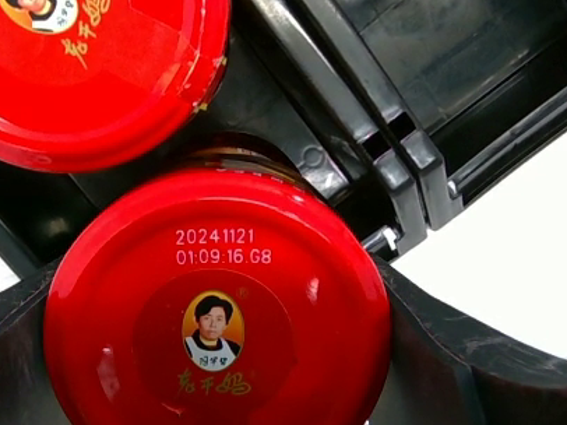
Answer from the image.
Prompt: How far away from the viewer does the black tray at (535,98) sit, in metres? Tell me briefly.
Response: The distance between the lens and the black tray at (535,98) is 0.218 m.

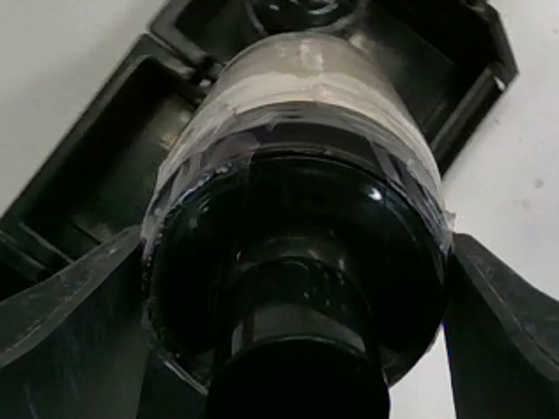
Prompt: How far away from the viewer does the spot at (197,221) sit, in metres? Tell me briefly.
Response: The distance between the lens and the spot at (197,221) is 0.120 m.

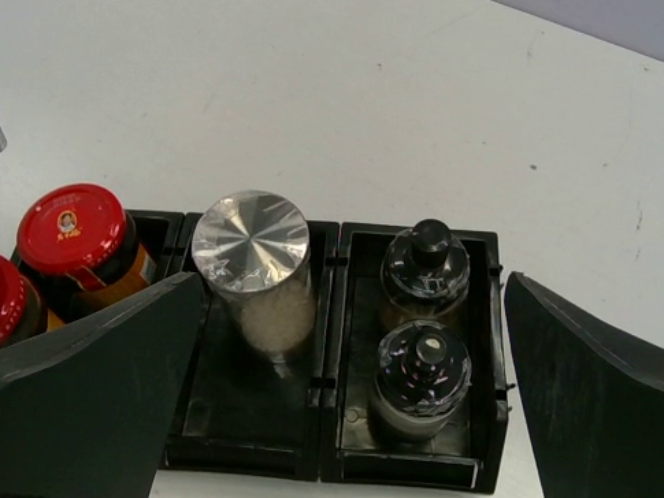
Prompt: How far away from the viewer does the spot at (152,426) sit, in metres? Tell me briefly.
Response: The distance between the lens and the spot at (152,426) is 0.125 m.

